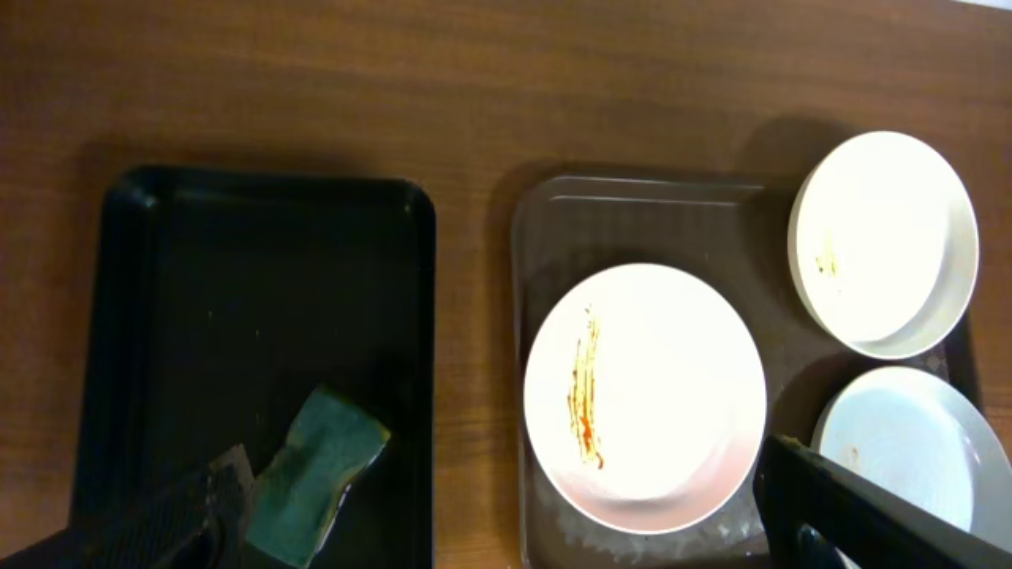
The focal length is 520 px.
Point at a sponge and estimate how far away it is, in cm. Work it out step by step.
Pixel: (336, 441)
Endpoints: (274, 457), (341, 498)
Size in the image = sqrt((341 - 274)**2 + (498 - 457)**2) = 79 px
Actual size ~ 4.6 cm
Distance = focal length * actual size / size in the image = 520 * 4.6 / 79 = 30.3 cm
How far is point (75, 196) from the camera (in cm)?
31.9
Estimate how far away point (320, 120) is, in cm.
36.1
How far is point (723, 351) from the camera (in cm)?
39.2
